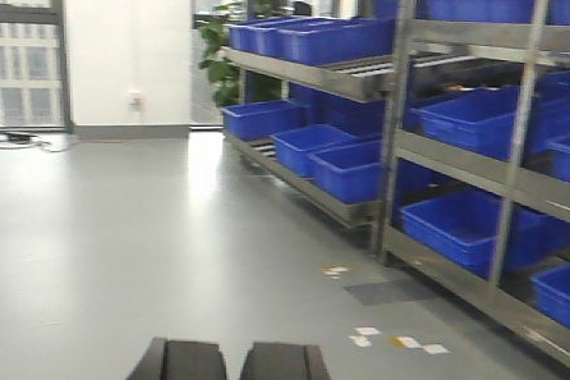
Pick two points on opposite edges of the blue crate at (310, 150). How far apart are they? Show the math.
True size ≈ 43.5 cm
Edges: (276, 159), (356, 140)
Size in pixels = sqrt((356 - 276)^2 + (159 - 140)^2) = 82 px
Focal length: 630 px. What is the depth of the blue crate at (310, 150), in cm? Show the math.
Depth = focal length * true size / size in pixels = 630 * 43.5 / 82 = 334.2 cm
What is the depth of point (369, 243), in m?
2.804
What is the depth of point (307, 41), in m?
2.993
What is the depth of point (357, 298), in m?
2.281
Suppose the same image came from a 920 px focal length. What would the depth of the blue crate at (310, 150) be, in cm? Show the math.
Depth = focal length * true size / size in pixels = 920 * 43.5 / 82 = 488.0 cm
